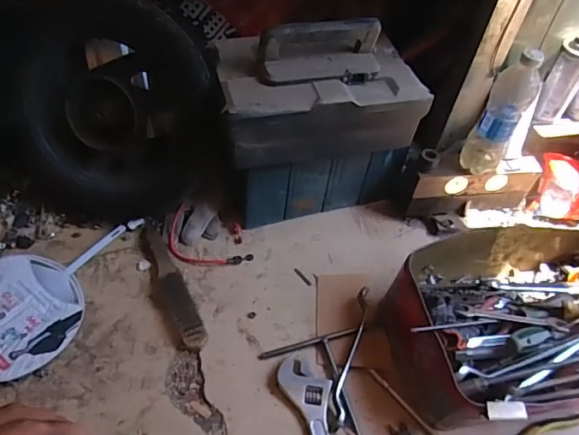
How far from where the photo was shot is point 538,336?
0.653 metres

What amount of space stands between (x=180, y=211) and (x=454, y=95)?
1.752 ft

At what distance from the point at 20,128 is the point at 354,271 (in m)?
0.703

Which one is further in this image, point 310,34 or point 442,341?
point 310,34

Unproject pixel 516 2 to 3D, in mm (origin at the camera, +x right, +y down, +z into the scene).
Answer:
(345, -326, 731)

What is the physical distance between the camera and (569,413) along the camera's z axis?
70.7cm

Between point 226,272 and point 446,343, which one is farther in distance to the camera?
point 226,272

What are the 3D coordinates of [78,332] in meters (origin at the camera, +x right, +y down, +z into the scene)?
(-0.325, 0.177, 0.742)

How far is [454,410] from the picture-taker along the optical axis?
0.624 meters

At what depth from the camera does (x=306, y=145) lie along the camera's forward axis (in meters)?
0.777

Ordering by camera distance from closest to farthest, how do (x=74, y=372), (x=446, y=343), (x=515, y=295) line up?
1. (x=446, y=343)
2. (x=74, y=372)
3. (x=515, y=295)

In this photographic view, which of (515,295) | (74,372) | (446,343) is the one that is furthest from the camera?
(515,295)

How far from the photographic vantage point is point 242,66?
0.761m

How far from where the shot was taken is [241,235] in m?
0.894

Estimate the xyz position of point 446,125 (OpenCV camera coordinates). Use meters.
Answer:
(0.297, -0.173, 0.909)

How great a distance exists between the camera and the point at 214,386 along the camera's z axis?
707mm

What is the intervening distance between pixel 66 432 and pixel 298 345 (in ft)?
1.547

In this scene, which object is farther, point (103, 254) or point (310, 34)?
point (103, 254)

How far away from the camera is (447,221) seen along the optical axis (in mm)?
933

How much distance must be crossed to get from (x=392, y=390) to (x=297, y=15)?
0.738 meters

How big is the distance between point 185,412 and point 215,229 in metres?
0.327

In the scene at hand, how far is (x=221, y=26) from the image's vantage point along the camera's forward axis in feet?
3.169

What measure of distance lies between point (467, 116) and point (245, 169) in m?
0.432
